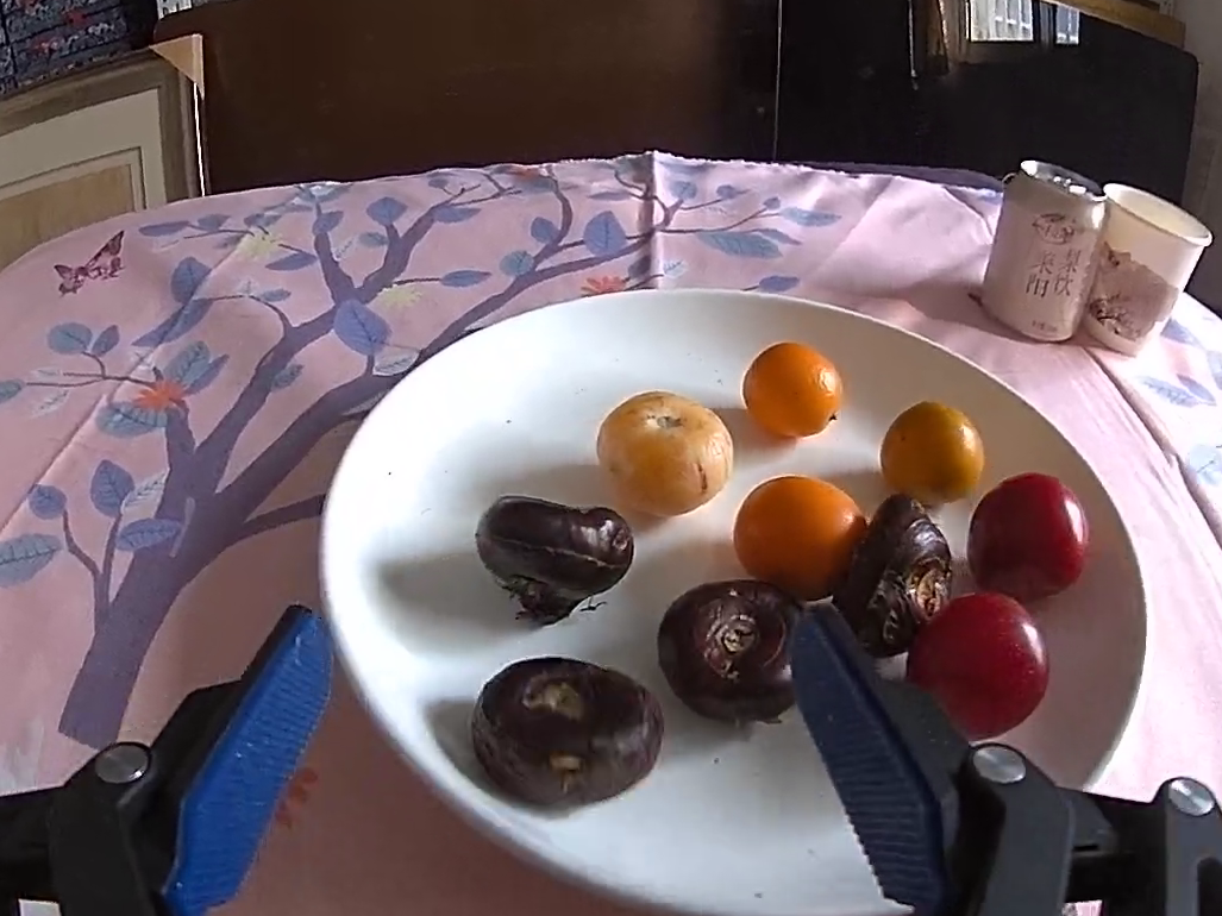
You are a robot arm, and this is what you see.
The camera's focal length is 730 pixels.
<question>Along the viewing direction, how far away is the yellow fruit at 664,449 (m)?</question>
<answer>0.22 m or so.</answer>
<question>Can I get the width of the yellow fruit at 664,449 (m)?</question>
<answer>I'd put it at 0.04 m.</answer>
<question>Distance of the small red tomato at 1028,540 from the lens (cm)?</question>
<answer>I'd say 18 cm.</answer>
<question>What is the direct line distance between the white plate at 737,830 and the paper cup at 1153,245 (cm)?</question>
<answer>About 37 cm.</answer>
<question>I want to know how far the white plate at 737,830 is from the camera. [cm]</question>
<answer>Its depth is about 15 cm.</answer>
